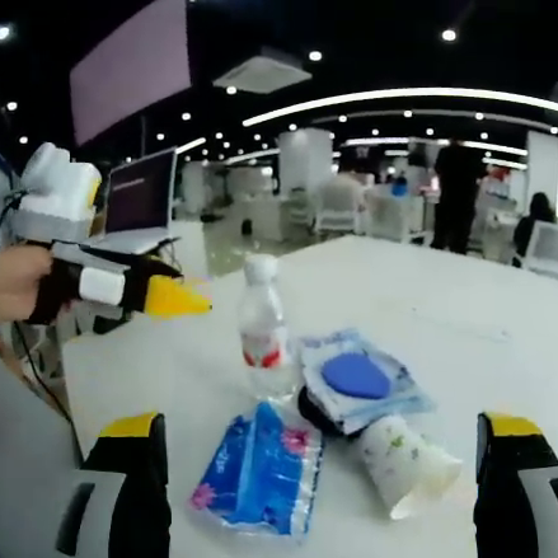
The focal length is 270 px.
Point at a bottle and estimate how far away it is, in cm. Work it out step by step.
Position in the image: (270, 359)
Opposite edges: (240, 334), (286, 325)
Size in pixels = sqrt((286 - 240)^2 + (334 - 325)^2) = 47 px
Real size: about 4.8 cm
Depth = focal length * real size / size in pixels = 270 * 4.8 / 47 = 27.6 cm
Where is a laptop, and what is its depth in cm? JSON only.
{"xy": [140, 184], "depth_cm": 60.0}
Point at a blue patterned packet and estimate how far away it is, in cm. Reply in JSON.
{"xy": [256, 488], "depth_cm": 18.0}
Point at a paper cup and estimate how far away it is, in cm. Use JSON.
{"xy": [413, 473], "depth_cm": 15.6}
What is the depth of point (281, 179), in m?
4.89
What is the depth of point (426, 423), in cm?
26.5
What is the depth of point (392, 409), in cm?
23.0
